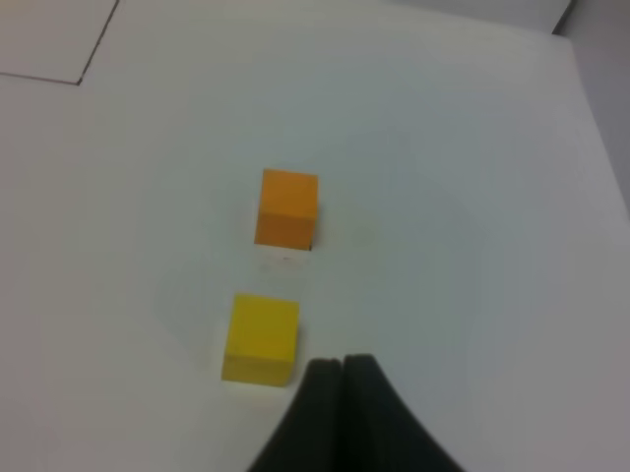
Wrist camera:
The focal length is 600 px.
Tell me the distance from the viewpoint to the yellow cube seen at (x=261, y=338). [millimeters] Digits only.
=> 357
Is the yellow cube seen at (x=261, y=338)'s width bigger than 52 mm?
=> no
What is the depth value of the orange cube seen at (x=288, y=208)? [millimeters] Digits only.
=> 417
